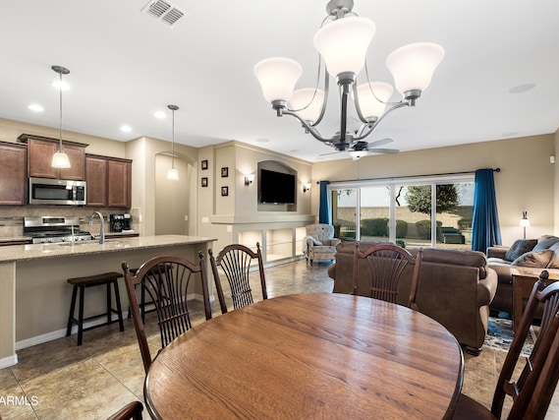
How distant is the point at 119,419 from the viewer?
30.5 inches

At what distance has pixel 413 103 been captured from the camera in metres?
1.78

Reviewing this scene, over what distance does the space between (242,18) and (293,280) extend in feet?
13.9

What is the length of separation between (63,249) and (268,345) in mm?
2676

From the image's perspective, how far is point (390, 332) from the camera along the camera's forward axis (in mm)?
1337

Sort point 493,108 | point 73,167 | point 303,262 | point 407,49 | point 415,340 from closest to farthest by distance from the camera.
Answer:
point 415,340, point 407,49, point 493,108, point 73,167, point 303,262

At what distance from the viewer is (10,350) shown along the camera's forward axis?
2.43m

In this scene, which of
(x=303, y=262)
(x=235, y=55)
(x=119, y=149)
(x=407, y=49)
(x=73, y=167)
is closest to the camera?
(x=407, y=49)

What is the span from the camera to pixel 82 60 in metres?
2.75

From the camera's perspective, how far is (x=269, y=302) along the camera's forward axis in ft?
5.84

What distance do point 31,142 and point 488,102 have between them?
6568 millimetres

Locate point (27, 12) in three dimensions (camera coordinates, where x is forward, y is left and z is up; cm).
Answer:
(212, 182, 143)

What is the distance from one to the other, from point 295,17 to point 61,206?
5.11 metres

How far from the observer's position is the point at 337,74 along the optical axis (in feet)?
5.20

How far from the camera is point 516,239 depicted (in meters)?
5.50

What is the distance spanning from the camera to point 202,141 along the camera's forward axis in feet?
19.2

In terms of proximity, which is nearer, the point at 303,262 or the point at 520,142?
the point at 520,142

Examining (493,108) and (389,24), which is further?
(493,108)

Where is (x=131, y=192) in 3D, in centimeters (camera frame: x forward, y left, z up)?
(577, 295, 35)

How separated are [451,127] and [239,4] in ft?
13.8

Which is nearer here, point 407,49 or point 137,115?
point 407,49

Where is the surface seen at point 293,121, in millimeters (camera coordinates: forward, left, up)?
(4542, -215, 1386)

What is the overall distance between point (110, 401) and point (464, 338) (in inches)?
114
